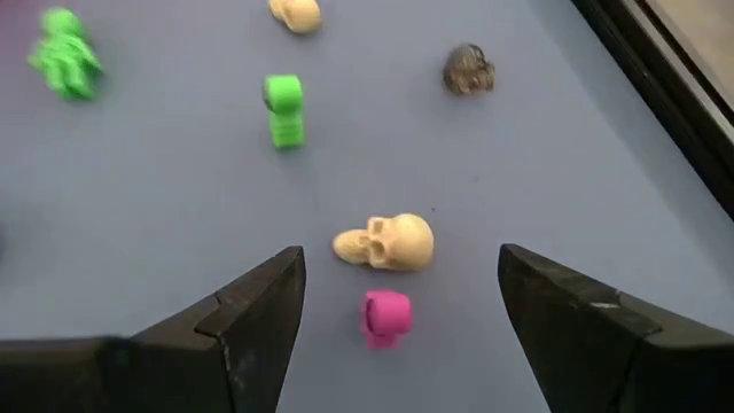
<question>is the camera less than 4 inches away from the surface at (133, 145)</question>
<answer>no</answer>
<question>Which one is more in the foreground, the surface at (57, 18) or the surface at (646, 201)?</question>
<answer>the surface at (57, 18)</answer>
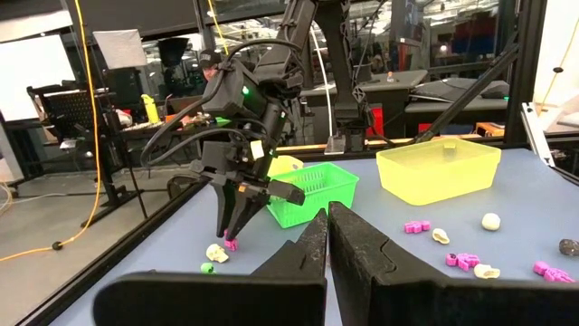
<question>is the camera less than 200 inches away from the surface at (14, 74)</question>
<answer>yes</answer>
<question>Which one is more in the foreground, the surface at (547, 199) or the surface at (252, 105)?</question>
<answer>the surface at (252, 105)</answer>
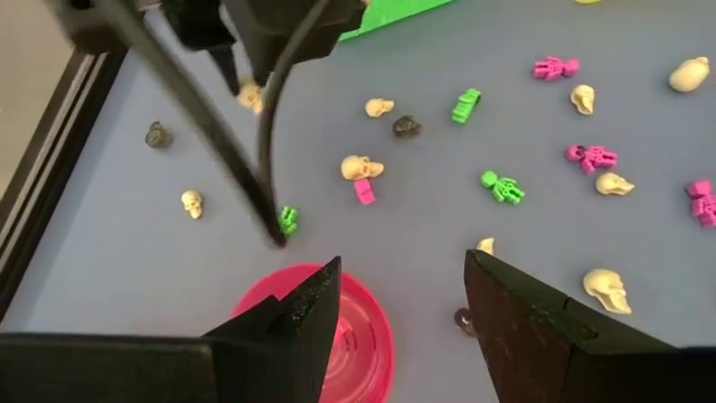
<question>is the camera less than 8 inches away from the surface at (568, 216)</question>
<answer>no</answer>
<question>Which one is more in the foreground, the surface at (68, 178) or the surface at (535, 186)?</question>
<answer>the surface at (535, 186)</answer>
